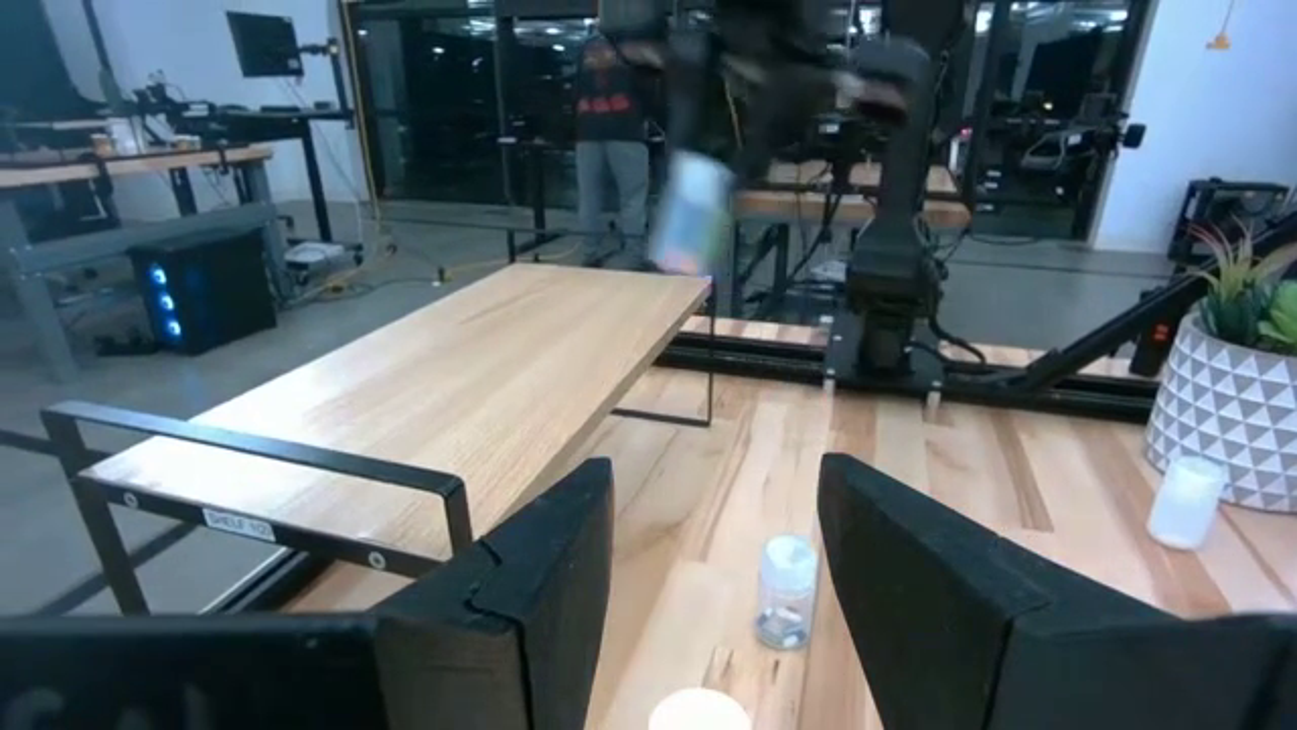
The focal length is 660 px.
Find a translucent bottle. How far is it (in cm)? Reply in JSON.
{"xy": [787, 591], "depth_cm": 36.9}
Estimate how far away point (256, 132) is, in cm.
358.5
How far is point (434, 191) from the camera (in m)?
4.64
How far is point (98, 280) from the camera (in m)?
3.40
